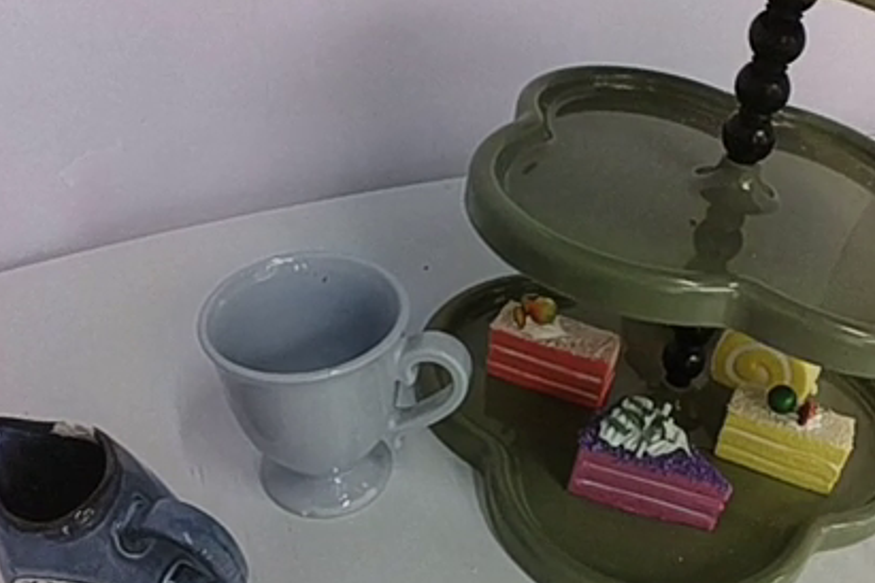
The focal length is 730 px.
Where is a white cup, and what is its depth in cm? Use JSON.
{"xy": [316, 309], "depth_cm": 32.0}
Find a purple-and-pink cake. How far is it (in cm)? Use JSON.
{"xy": [637, 467], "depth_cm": 31.9}
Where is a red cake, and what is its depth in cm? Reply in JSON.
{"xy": [548, 352], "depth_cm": 37.3}
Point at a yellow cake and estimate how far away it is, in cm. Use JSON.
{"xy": [765, 441], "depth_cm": 34.3}
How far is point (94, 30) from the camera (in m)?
0.395
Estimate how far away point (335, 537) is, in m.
0.312
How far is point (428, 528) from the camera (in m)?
0.322
